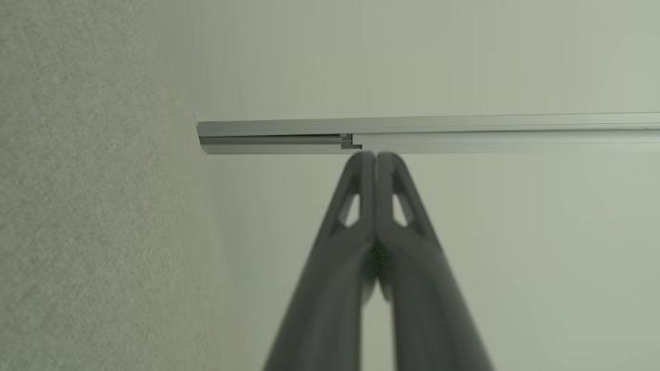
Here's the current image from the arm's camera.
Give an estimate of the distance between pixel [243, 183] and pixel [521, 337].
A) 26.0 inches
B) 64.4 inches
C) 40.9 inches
A
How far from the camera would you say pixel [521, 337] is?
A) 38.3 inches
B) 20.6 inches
A
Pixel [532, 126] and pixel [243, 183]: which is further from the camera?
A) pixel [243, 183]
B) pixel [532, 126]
A
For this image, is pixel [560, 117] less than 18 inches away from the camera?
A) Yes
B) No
B
